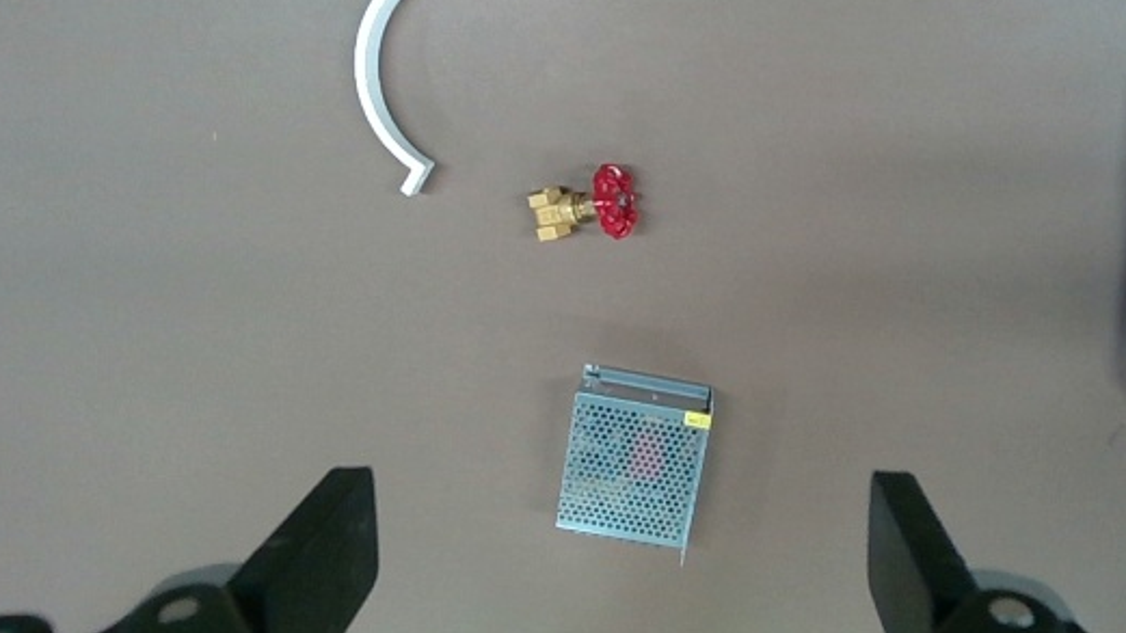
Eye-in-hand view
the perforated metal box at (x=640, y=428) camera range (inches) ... 23.8
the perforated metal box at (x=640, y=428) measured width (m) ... 0.098
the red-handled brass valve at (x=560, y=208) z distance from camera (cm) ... 58.7
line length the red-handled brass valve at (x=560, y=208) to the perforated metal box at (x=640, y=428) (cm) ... 16.9
